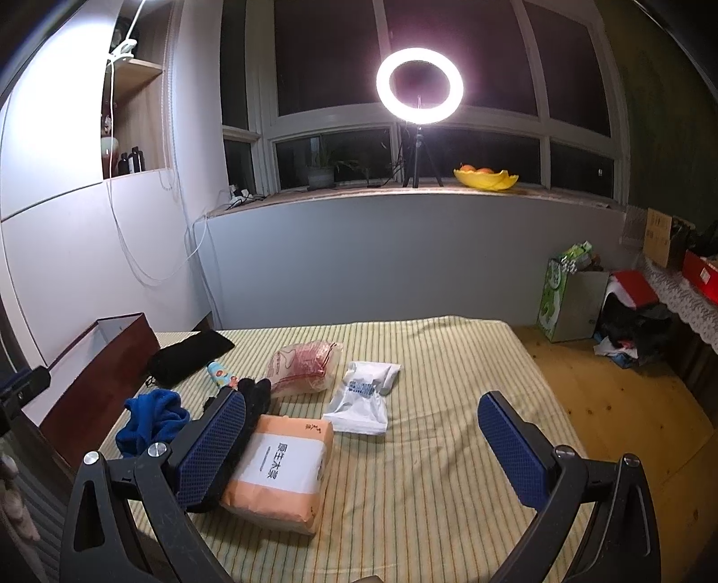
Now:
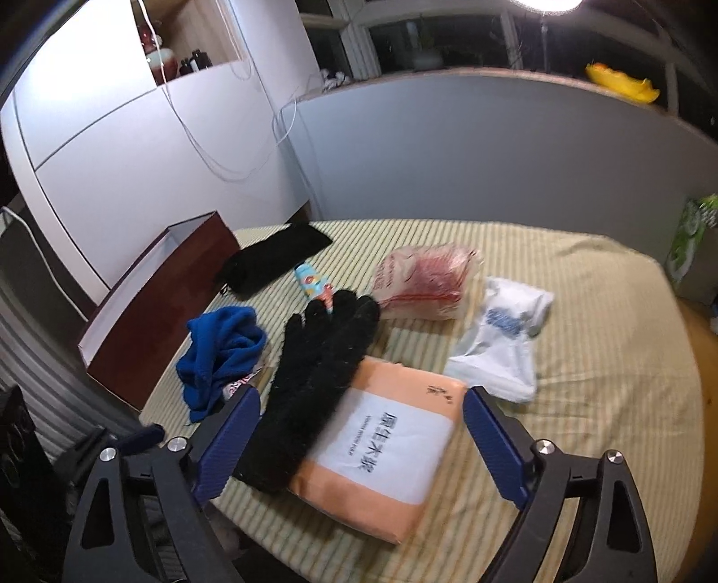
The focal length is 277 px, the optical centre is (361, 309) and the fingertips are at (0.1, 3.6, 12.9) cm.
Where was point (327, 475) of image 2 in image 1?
[247, 486]
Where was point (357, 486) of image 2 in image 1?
[267, 488]
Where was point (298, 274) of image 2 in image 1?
[210, 369]
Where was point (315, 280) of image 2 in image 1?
[223, 373]
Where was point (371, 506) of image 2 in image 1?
[279, 499]
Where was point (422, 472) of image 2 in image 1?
[309, 473]
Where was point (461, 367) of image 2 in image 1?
[332, 419]
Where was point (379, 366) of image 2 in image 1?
[273, 418]
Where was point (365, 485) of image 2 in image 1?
[272, 486]
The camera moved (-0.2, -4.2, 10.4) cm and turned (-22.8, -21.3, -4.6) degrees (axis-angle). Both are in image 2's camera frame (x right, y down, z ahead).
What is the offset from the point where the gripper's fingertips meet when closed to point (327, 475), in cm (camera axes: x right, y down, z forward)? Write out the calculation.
Same point in image 1: (247, 486)
Lens distortion: too large to triangulate
Depth ~ 14.0 cm
Right of the camera ~ -2.0 cm
Down from the camera ~ 9.7 cm
From the fingertips = (right, down, depth) - fingertips = (-2.0, 9.7, 14.0) - (0.1, 3.6, 12.9) = (-2.1, 6.1, 1.1) cm
Would closing now pinch that exact spot? no
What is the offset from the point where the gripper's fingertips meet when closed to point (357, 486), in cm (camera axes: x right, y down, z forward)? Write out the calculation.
Same point in image 1: (267, 488)
Lens distortion: too large to triangulate
Depth ~ 13.2 cm
Right of the camera ~ -0.2 cm
Down from the camera ~ 9.9 cm
From the fingertips = (right, down, depth) - fingertips = (-0.2, 9.9, 13.2) - (0.1, 3.6, 12.9) = (-0.3, 6.3, 0.3) cm
Would closing now pinch that exact spot? no
